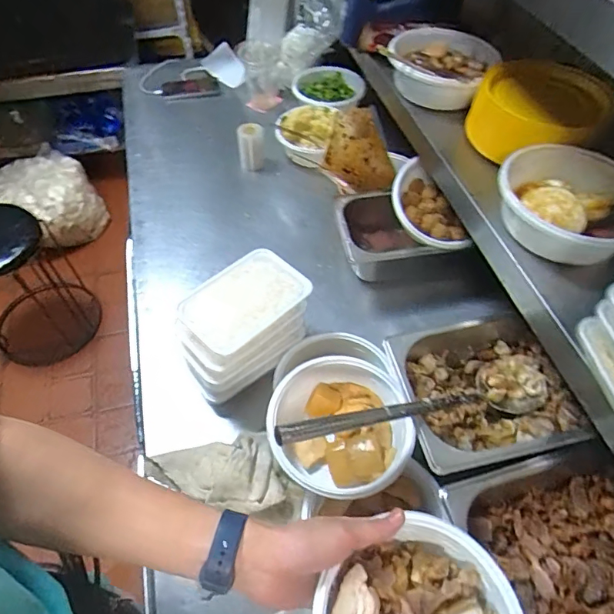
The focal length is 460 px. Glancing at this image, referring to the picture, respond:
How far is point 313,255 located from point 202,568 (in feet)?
1.93

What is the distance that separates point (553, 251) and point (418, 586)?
37.1cm

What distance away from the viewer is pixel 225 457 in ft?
1.97

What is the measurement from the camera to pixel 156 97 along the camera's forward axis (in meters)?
1.19

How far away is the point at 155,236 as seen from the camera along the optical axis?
2.924 feet

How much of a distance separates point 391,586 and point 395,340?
280 millimetres

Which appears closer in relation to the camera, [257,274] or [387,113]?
[257,274]

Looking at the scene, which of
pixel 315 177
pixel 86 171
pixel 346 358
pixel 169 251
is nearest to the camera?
pixel 346 358

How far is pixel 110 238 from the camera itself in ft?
6.45

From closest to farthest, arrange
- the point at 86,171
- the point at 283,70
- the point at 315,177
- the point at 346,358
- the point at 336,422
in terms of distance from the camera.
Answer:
the point at 336,422 < the point at 346,358 < the point at 315,177 < the point at 283,70 < the point at 86,171

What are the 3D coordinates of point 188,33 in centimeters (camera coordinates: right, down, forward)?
(-60.2, -138.6, 233.2)

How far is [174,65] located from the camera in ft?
3.94

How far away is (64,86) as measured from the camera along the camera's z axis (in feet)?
5.63

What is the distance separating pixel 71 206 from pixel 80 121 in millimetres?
385

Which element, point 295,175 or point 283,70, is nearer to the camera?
point 295,175

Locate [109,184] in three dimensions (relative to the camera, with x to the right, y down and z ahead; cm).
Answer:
(-87.2, -54.2, 203.4)

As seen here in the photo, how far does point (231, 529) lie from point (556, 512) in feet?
1.28

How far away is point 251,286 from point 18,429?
337mm

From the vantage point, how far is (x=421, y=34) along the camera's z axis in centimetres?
76.5

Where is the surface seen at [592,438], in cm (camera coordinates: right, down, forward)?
(31.0, 14.3, 50.0)

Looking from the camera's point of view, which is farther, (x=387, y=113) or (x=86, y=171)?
(x=86, y=171)

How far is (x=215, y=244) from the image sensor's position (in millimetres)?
869

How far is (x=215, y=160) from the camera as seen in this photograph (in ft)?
3.55
